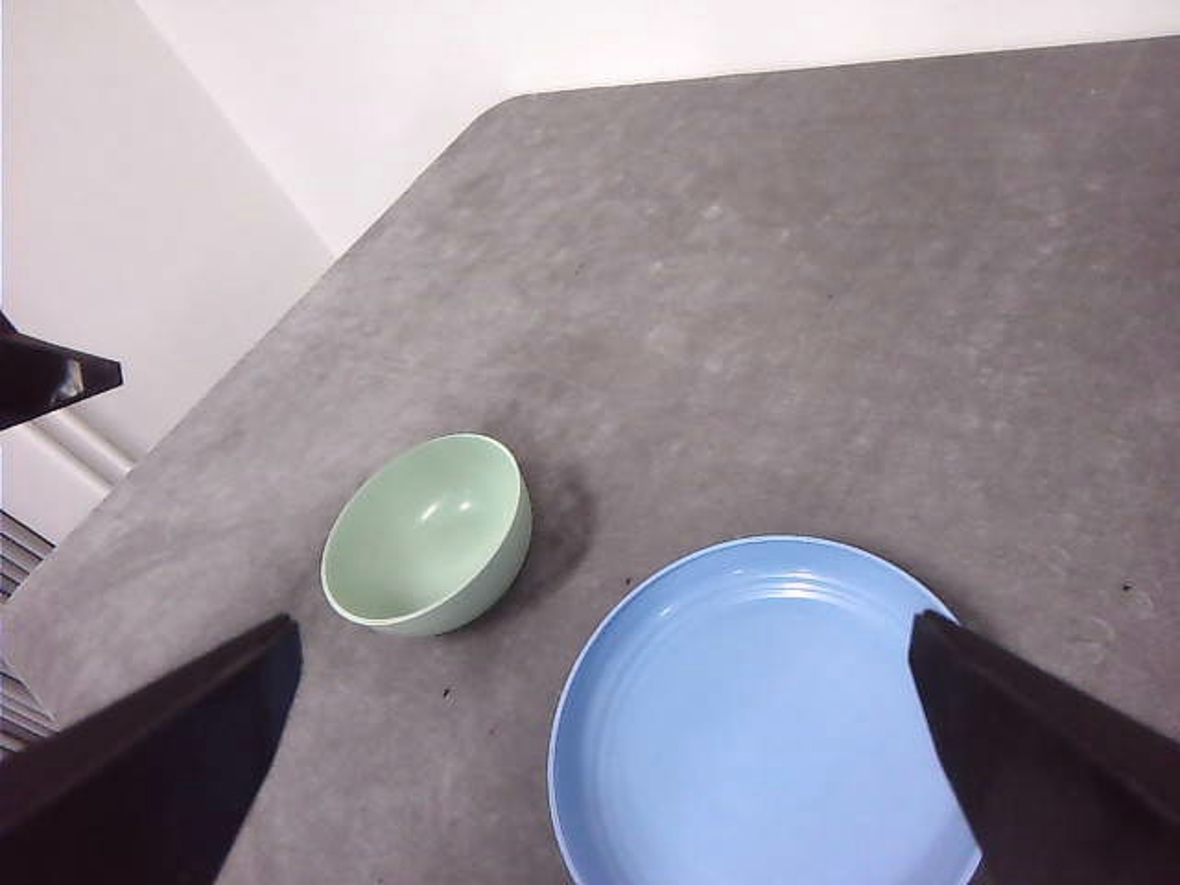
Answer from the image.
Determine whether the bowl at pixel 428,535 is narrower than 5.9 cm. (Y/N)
N
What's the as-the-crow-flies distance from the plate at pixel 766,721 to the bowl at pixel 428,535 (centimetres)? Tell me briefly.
Going straight from the plate at pixel 766,721 to the bowl at pixel 428,535 covers 27.4 cm.
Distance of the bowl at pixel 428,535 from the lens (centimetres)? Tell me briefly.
Seen from the camera, the bowl at pixel 428,535 lies at a depth of 56.9 cm.
